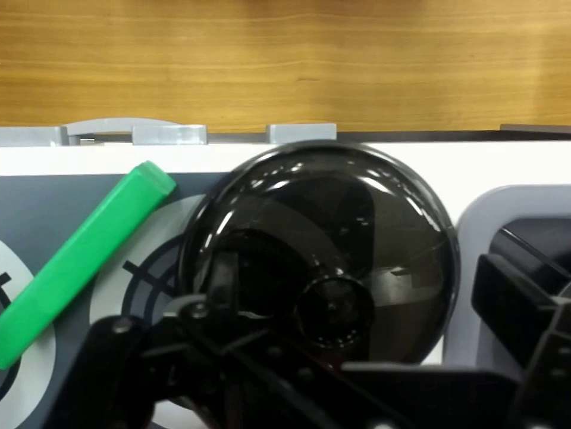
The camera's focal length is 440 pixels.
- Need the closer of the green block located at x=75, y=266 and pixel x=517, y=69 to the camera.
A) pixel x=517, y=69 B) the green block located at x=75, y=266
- B
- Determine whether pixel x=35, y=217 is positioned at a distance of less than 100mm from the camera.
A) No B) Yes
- A
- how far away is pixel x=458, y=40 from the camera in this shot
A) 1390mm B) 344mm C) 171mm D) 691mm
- D
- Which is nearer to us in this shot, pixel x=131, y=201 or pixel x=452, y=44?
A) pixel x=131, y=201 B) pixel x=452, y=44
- A
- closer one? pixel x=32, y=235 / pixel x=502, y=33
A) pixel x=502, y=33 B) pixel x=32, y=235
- B
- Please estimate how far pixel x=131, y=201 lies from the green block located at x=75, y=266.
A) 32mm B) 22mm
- A
